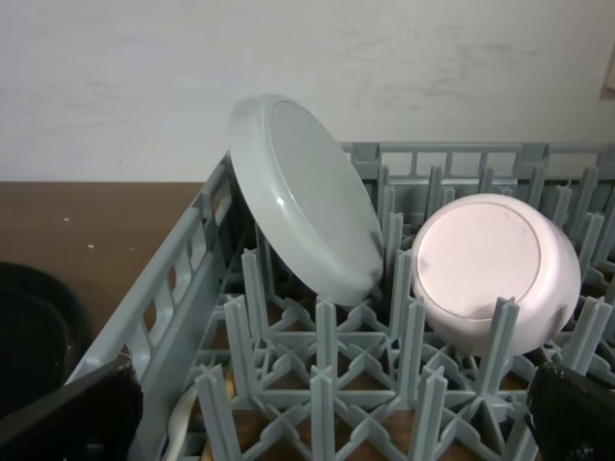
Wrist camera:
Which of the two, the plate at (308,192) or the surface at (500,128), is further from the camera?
The surface at (500,128) is the farther one.
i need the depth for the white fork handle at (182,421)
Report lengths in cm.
The depth is 26.0cm.
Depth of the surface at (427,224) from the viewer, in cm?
That's 30.5cm.
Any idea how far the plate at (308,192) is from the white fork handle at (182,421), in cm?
That's roughly 16.5cm.
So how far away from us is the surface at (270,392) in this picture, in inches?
Depth: 11.1in.
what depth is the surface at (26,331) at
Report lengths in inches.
That's 14.6in.
